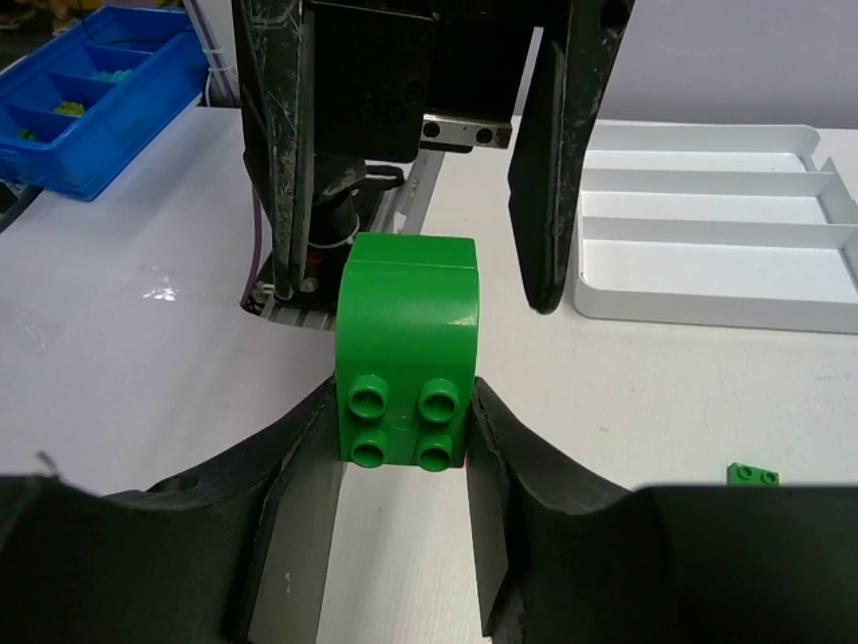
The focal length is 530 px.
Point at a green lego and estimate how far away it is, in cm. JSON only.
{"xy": [409, 291], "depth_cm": 11.8}
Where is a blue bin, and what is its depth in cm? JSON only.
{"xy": [121, 83], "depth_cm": 67.5}
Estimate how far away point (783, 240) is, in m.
0.520
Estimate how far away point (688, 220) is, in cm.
52.4
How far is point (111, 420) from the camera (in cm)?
47.8
